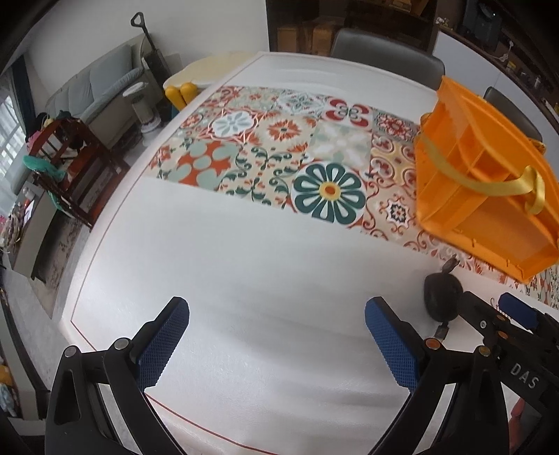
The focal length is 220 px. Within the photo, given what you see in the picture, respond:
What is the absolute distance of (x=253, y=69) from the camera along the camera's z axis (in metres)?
0.44

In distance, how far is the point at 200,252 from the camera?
0.23 metres

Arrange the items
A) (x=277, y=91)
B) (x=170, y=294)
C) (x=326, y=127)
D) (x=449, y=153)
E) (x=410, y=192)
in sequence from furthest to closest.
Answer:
(x=277, y=91)
(x=326, y=127)
(x=410, y=192)
(x=170, y=294)
(x=449, y=153)

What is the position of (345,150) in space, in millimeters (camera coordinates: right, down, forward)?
(100, -128, 285)

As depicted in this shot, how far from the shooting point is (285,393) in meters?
0.16

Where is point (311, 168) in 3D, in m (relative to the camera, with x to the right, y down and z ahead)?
(0.045, -0.091, 0.270)

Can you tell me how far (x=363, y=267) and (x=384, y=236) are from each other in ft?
0.16

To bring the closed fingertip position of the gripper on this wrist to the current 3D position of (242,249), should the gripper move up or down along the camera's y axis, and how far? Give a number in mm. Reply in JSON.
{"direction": "up", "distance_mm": 23}

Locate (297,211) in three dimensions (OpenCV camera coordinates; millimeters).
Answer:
(23, -30, 244)

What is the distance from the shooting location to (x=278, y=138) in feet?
0.98

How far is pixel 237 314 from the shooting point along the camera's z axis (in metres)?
0.20

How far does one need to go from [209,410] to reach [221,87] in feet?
1.90

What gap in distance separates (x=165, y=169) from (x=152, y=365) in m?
0.30

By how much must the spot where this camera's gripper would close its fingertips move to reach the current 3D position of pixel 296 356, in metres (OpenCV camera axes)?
(0.018, 0.076, 0.049)

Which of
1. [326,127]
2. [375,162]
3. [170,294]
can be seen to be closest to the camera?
[170,294]

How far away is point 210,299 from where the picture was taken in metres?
0.21

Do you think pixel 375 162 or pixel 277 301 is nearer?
pixel 277 301

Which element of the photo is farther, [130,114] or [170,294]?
[130,114]

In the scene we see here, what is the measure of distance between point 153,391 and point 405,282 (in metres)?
0.30

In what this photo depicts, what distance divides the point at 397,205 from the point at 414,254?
0.217ft

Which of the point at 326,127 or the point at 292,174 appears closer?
the point at 292,174

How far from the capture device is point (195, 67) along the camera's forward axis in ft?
3.48

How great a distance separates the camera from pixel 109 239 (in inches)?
9.60

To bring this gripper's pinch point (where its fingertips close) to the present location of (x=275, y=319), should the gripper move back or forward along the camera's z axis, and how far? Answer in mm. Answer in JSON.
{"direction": "forward", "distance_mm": 65}

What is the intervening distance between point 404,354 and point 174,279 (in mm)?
223

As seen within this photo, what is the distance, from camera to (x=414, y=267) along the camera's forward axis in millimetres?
207

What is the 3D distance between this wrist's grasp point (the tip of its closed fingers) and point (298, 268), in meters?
0.09
